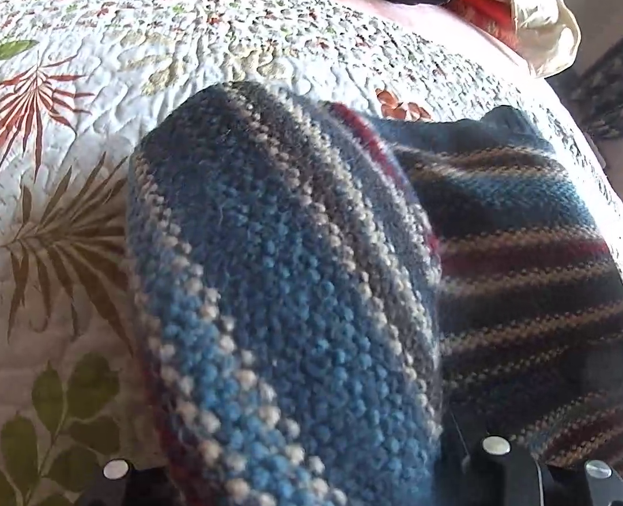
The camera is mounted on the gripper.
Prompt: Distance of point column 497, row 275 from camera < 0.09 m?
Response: No

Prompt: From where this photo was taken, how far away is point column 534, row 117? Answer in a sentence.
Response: From the look of it, point column 534, row 117 is 0.422 m from the camera.

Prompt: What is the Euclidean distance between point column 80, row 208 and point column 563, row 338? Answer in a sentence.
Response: Point column 563, row 338 lies at a distance from point column 80, row 208 of about 0.207 m.

